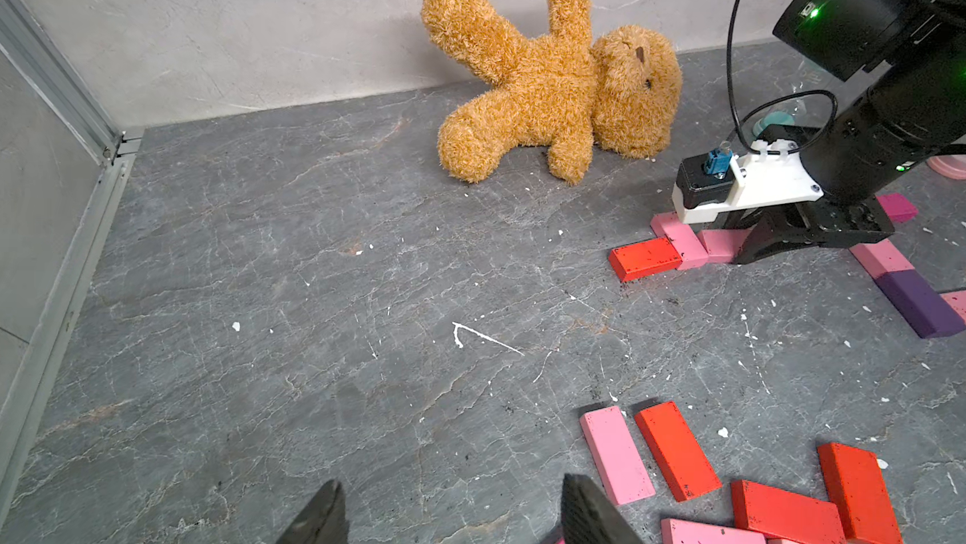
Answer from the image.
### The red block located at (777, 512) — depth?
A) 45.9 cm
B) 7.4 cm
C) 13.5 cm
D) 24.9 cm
D

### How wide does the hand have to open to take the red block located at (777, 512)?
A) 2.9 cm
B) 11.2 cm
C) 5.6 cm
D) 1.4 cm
A

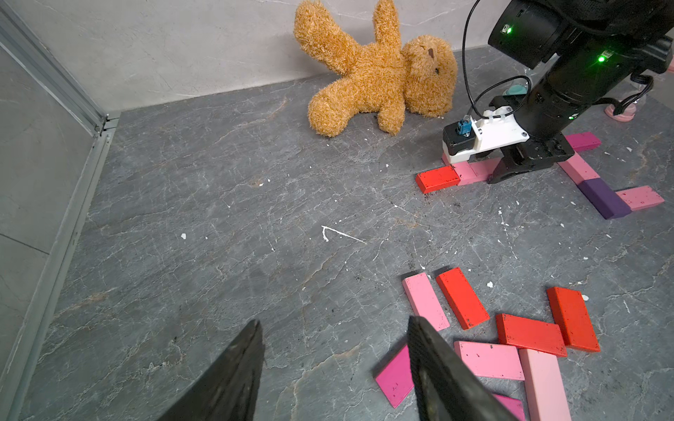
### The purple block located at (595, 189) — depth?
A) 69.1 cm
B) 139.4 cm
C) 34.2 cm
C

